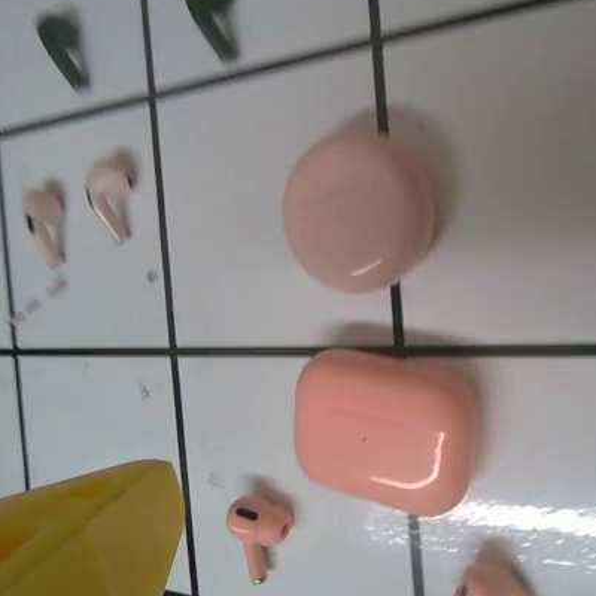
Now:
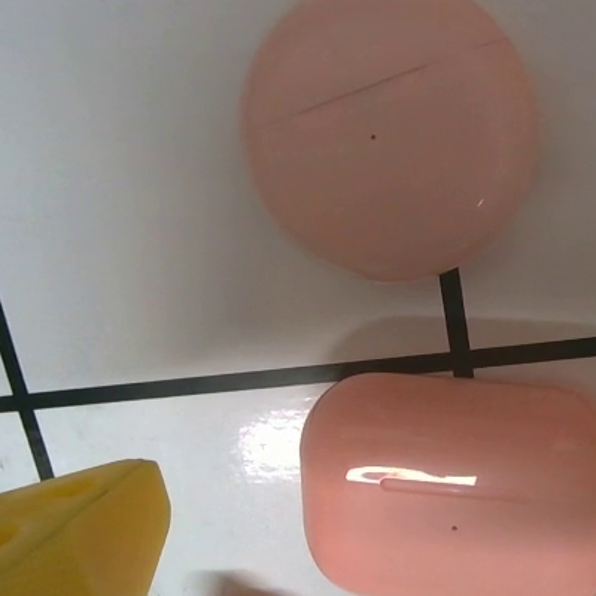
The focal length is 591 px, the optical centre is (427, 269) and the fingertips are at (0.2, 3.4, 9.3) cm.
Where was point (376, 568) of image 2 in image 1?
[323, 464]
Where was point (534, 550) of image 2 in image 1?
[407, 457]
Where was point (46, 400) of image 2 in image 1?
[184, 352]
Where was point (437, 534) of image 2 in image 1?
[356, 443]
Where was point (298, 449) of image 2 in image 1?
[295, 390]
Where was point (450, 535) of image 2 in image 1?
[362, 444]
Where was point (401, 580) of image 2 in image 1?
[336, 474]
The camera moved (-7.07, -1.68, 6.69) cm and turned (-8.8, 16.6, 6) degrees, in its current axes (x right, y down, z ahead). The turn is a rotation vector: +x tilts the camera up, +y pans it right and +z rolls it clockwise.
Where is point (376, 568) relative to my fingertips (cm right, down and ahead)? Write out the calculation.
Same point in image 1: (323, 464)
Lens distortion: small
Corrected for the turn = (323, 464) rotated by (8.8, -16.6, -6) degrees = (158, 400)
Parallax in x = 158 - 376 = -218 px
Pixels from centre = 158 - 427 = -269 px
Depth = (focal length × move right - pixels from centre × move ahead) / parallax = (591 × (-7.07) - (-269) × 6.69) / (-218) = (-4178.37 - (-1799.61)) / (-218) = -2378.76 / (-218) = 10.9 cm
Right of the camera = (x - centre x) × depth / focal length = (376 - 427) × 10.9 / 591 = -0.9 cm
Down from the camera = (y - centre y) × depth / focal length = (568 - 269) × 10.9 / 591 = 5.5 cm
Offset = (right, down, depth) - fingertips = (-0.9, 5.5, 10.9) - (0.2, 3.4, 9.3) = (-1.1, 2.1, 1.6) cm
Between the fingers? no
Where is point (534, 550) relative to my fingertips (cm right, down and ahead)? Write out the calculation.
Same point in image 1: (407, 457)
Lens distortion: small
Corrected for the turn = (407, 457) rotated by (8.8, -16.6, -6) degrees = (249, 377)
Parallax in x = 249 - 534 = -285 px
Pixels from centre = 249 - 427 = -178 px
Depth = (focal length × move right - pixels from centre × move ahead) / parallax = (591 × (-7.07) - (-178) × 6.69) / (-285) = (-4178.37 - (-1190.82)) / (-285) = -2987.55 / (-285) = 10.5 cm
Right of the camera = (x - centre x) × depth / focal length = (534 - 427) × 10.5 / 591 = 1.9 cm
Down from the camera = (y - centre y) × depth / focal length = (550 - 269) × 10.5 / 591 = 5.0 cm
Offset = (right, down, depth) - fingertips = (1.9, 5.0, 10.5) - (0.2, 3.4, 9.3) = (1.7, 1.6, 1.2) cm
Between the fingers? no
